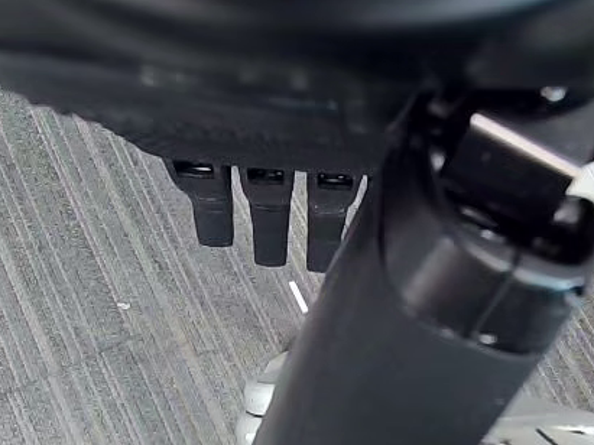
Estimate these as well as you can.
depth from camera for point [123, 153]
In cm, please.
69.0 centimeters.
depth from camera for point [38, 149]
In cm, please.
69.2 centimeters.
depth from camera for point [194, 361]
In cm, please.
60.8 centimeters.
